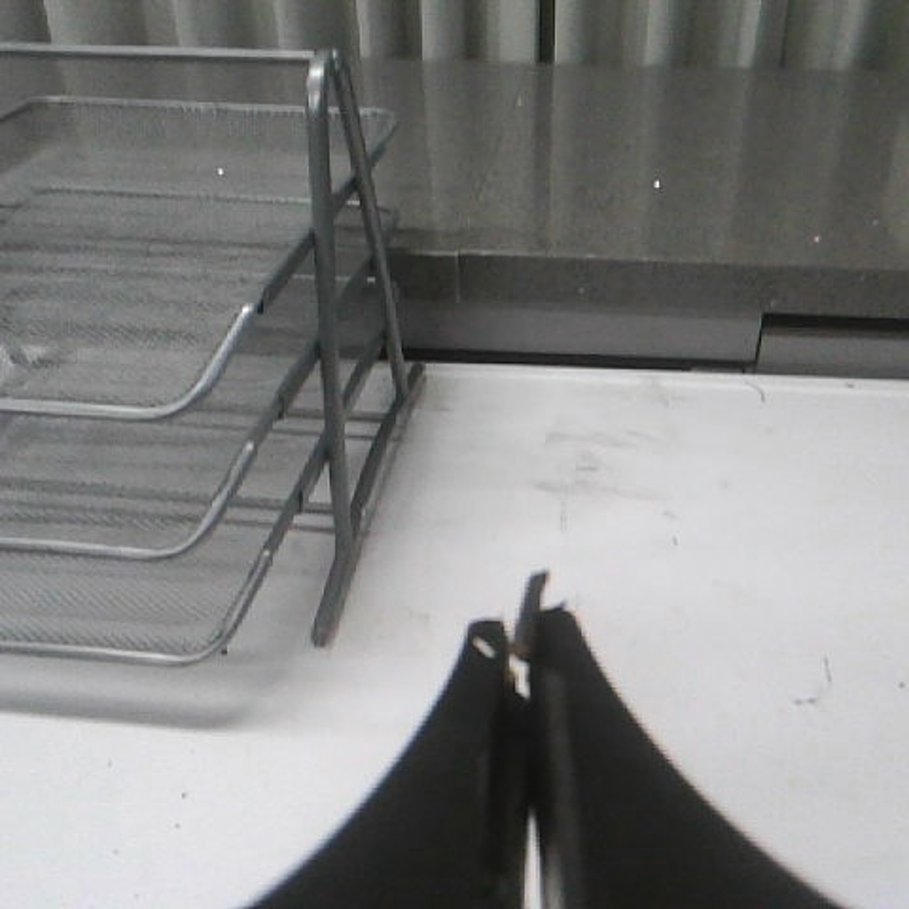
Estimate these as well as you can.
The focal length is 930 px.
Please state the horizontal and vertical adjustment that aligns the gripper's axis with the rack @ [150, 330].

Move 173 mm to the left and 38 mm down.

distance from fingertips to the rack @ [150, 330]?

Around 372 mm to the rack.

